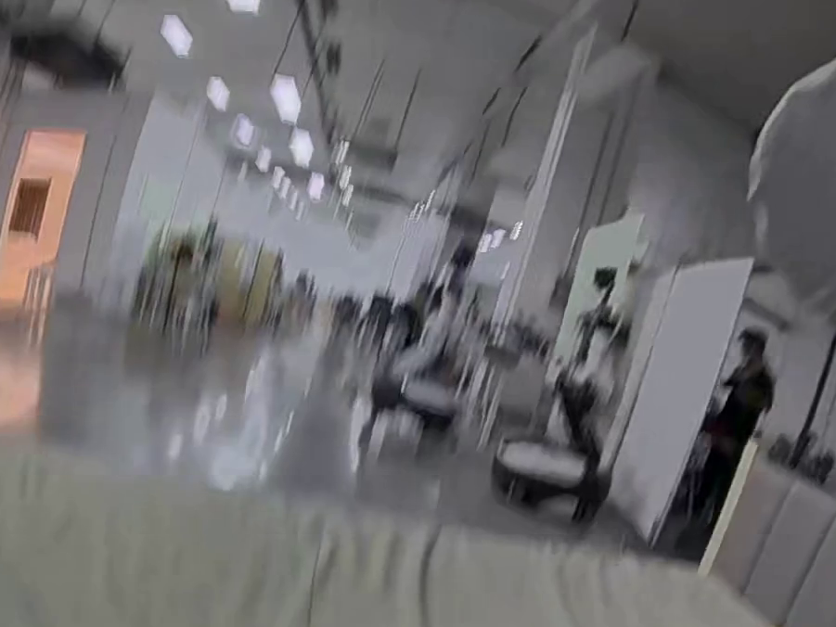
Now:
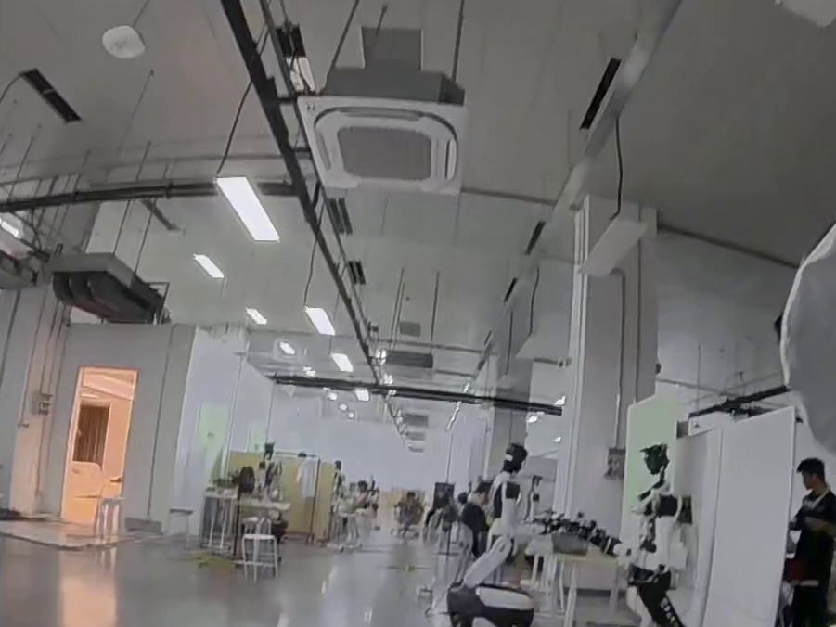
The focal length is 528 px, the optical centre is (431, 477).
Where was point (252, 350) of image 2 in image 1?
[209, 127]
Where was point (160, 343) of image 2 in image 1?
[113, 108]
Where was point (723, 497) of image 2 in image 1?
[660, 338]
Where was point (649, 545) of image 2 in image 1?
[580, 358]
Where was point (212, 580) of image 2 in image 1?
[139, 357]
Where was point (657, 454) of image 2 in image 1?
[606, 275]
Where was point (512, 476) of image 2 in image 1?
[457, 271]
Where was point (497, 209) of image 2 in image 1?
[496, 19]
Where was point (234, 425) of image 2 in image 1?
[178, 204]
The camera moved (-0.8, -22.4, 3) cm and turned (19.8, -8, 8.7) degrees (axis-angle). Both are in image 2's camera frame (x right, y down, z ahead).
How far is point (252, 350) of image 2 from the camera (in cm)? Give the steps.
Same point in image 1: (209, 127)
Lens distortion: too large to triangulate
Estimated depth ≈ 752.7 cm
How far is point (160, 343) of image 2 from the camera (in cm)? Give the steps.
Same point in image 1: (113, 108)
Lens distortion: too large to triangulate
Estimated depth ≈ 662.9 cm
